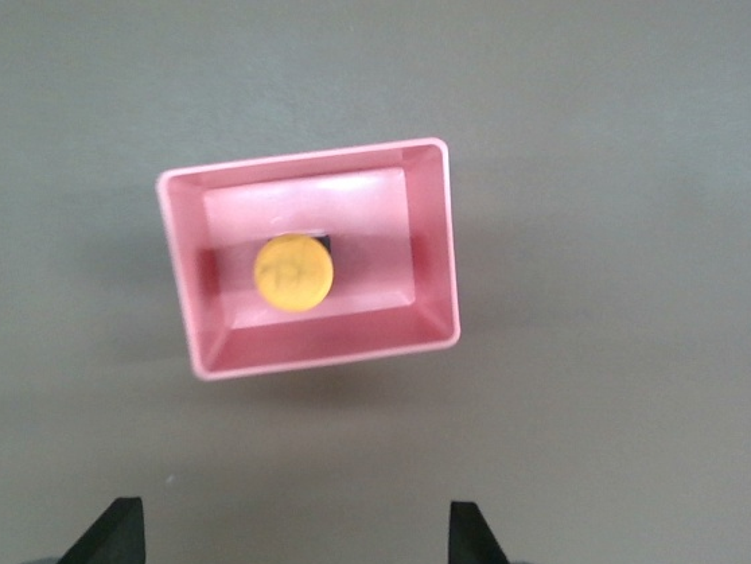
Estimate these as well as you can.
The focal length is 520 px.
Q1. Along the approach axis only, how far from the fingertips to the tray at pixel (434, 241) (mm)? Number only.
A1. 150

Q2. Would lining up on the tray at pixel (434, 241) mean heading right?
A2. yes

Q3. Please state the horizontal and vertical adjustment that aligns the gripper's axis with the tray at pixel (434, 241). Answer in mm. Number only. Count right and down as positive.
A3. [69, -91]

